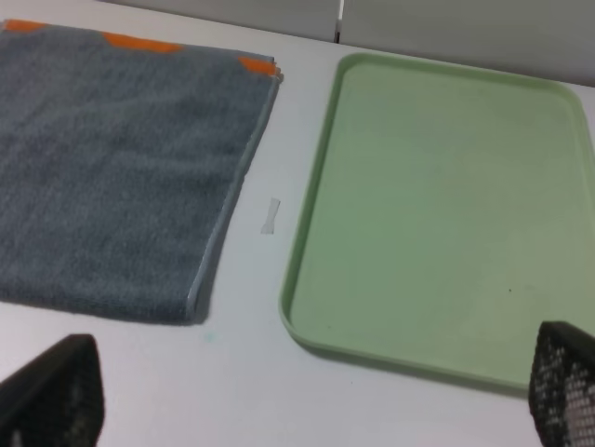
**Question:** So how far away from us is the tray at <446, 206> in this picture?
**Answer:** ~49.8cm

**Question:** Relative to the camera, is pixel <165, 218> nearer than pixel <497, 159>?
**Answer:** yep

**Question:** Find the distance between pixel <527, 185> and the camera.
**Answer:** ~52.4cm

**Question:** What's the length of the vector from the towel at <112, 168> to pixel <307, 158>?
**Answer:** ~17.2cm

**Question:** Has the towel at <112, 168> got more than 30cm of space between it and the camera?
**Answer:** yep

**Question:** How far away from the viewer does pixel <163, 188> sit?
**Answer:** ~47.8cm

**Question:** Can you tell how far pixel <512, 418> is from the camera?
**Answer:** ~38.6cm

